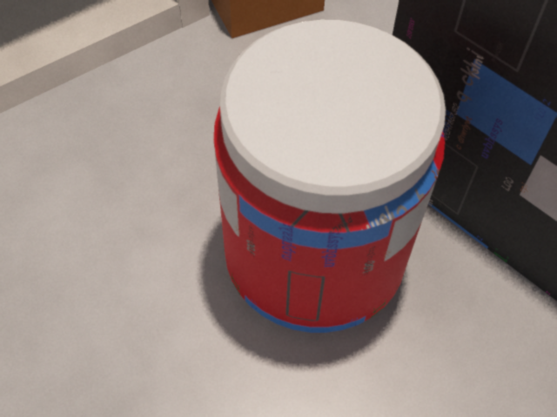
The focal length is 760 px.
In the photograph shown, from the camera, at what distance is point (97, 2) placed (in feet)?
1.35

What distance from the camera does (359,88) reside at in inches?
10.17

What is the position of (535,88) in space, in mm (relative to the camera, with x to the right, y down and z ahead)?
(91, -43, 269)

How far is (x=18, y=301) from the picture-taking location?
33.8 centimetres

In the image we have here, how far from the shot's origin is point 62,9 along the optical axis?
409mm

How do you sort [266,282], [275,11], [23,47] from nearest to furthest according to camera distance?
1. [266,282]
2. [23,47]
3. [275,11]

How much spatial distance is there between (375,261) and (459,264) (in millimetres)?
88

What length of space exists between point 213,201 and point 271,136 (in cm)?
12.5

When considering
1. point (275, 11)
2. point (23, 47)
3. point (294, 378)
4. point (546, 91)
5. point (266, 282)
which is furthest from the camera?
point (275, 11)

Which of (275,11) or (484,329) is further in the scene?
(275,11)

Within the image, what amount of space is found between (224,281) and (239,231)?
6.8cm

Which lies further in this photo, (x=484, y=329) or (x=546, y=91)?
(x=484, y=329)

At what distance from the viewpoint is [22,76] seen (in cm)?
38.4

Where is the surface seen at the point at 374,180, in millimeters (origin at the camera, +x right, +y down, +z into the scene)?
(30, -9, 239)

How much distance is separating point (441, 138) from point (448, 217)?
9.8 centimetres

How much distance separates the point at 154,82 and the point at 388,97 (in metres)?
0.18

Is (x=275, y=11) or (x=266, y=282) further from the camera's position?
(x=275, y=11)

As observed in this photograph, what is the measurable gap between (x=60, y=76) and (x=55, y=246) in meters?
0.10

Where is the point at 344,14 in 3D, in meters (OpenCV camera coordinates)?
(0.038, -0.111, 0.434)

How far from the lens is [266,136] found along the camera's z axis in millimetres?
247

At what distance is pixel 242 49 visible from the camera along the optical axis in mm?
419

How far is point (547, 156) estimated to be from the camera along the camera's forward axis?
0.29 m

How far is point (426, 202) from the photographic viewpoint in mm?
275
